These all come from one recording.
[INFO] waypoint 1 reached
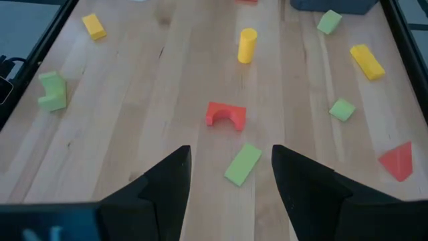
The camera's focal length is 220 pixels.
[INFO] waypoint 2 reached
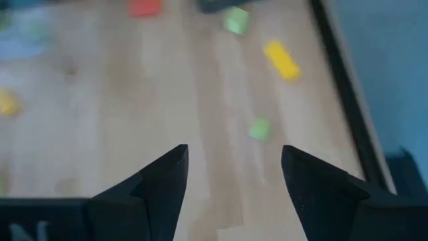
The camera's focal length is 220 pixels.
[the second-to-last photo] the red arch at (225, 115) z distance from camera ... 0.36 meters
